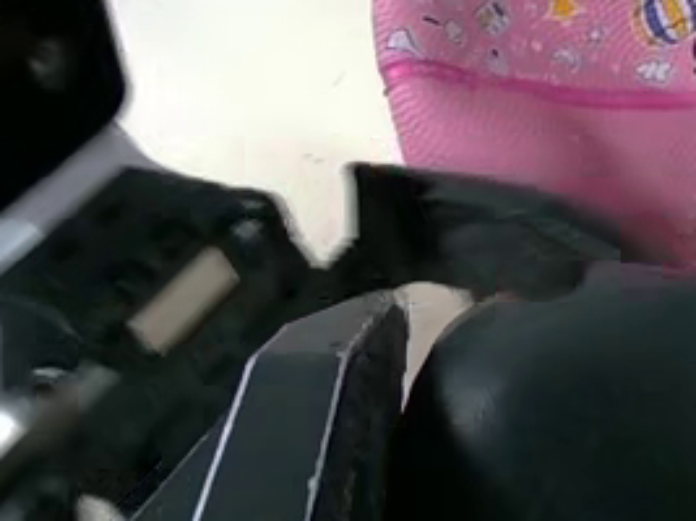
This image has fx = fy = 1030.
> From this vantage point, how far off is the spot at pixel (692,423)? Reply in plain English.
Along the camera's viewing axis, the spot at pixel (692,423) is 0.075 meters out.
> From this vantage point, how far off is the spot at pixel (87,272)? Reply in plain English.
Along the camera's viewing axis, the spot at pixel (87,272) is 0.173 meters out.
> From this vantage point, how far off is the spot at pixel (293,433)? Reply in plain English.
Along the camera's viewing axis, the spot at pixel (293,433) is 0.070 meters out.
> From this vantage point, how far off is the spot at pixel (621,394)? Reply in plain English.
Along the camera's viewing axis, the spot at pixel (621,394) is 0.077 meters out.
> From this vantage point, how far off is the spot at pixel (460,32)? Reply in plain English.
Along the camera's viewing axis, the spot at pixel (460,32) is 0.258 meters out.
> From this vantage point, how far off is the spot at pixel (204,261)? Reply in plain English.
Along the camera's viewing axis, the spot at pixel (204,261) is 0.176 meters out.
